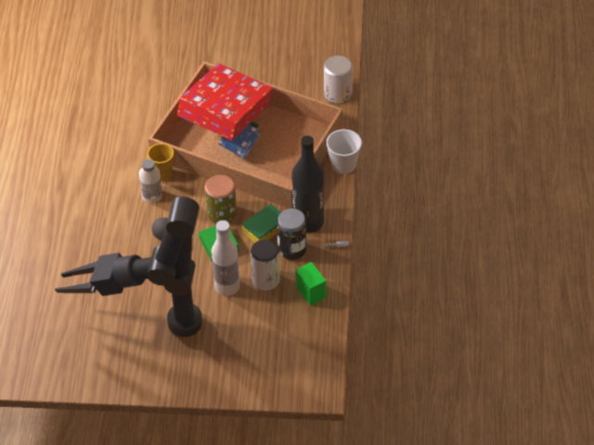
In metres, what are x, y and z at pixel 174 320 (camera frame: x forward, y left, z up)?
(4.014, 0.285, -0.229)

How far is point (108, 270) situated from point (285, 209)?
0.48m

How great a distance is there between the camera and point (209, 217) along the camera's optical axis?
4.24 metres

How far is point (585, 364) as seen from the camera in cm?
492.3

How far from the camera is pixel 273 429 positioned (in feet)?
15.75

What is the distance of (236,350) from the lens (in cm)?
399.9

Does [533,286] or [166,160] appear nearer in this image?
[166,160]

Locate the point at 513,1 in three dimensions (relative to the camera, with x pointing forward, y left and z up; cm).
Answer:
(586.7, -74.1, 75.7)

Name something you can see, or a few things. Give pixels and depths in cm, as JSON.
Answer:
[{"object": "can", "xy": [221, 198], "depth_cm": 415.6}, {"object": "jar", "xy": [291, 234], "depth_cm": 408.2}]

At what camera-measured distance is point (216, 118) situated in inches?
167.61

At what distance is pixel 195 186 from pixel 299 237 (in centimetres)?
36.2

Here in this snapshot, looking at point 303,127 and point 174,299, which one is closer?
point 174,299

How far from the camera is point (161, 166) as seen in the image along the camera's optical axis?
14.005ft

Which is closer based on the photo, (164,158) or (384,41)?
(164,158)

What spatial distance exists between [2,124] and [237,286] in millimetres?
828

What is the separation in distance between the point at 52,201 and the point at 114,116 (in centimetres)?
31.8

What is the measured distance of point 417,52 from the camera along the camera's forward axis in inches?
225.19

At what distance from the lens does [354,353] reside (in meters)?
4.96
